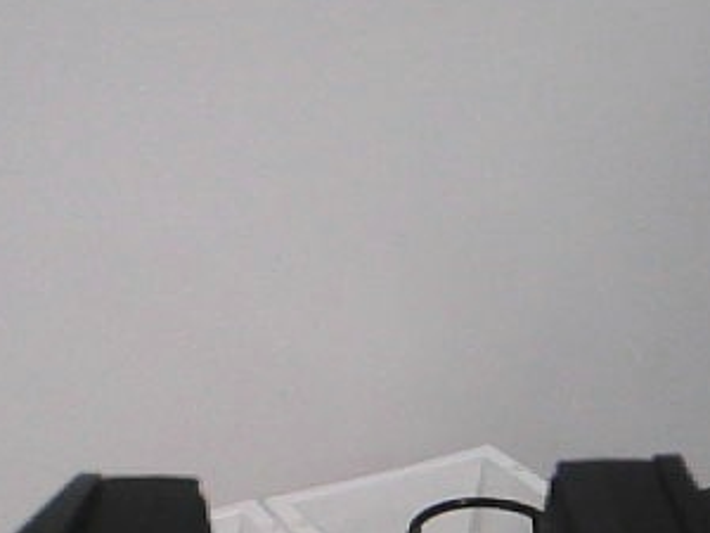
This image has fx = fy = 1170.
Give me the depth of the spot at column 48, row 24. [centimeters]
60.5
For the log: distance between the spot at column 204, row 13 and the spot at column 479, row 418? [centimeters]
33.4
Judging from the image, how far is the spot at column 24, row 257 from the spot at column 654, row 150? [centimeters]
43.4
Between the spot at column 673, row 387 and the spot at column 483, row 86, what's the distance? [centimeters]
29.5
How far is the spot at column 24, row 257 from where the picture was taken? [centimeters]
62.9
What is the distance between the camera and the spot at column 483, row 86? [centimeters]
73.4
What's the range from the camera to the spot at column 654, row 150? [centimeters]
81.1
